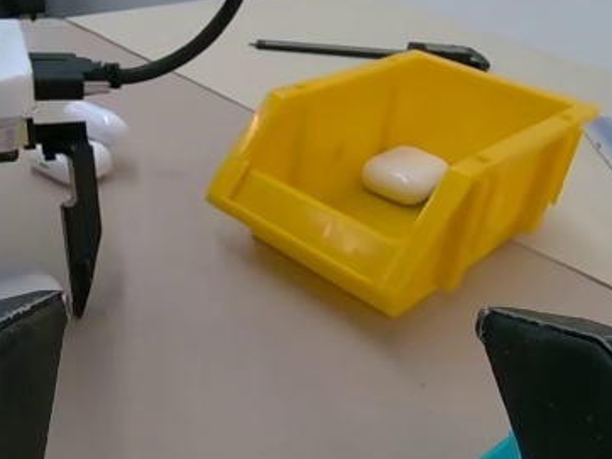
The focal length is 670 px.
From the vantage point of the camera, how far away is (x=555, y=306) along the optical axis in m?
0.349

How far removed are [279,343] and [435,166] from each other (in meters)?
0.167

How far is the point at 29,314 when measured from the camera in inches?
3.20

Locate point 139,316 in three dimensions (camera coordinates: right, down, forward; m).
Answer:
(-0.076, 0.039, 0.296)

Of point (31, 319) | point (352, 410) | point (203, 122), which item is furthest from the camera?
point (203, 122)

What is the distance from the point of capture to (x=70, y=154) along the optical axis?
0.271 m

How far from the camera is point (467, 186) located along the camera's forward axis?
0.288 meters

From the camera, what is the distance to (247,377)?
0.898ft

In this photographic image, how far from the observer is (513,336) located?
0.096m

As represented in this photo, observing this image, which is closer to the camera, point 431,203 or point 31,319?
point 31,319

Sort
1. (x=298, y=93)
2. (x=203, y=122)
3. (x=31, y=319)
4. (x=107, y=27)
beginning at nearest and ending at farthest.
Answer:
(x=31, y=319)
(x=298, y=93)
(x=203, y=122)
(x=107, y=27)

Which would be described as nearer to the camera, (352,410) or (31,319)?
(31,319)

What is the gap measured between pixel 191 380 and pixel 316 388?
52mm

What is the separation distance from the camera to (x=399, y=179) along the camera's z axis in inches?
15.63

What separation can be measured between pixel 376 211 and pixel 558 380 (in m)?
0.316

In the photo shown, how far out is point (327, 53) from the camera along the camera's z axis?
63.7cm

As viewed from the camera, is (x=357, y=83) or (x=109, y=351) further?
(x=357, y=83)

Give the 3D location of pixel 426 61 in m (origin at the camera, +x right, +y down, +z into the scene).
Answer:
(0.070, -0.099, 0.411)

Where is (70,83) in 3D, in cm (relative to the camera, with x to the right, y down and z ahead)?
(-8.5, -5.3, 23.8)

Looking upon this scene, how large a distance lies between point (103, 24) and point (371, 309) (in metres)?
0.490

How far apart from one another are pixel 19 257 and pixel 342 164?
0.631 ft

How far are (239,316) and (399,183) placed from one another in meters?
0.139

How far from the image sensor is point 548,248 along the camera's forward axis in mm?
398
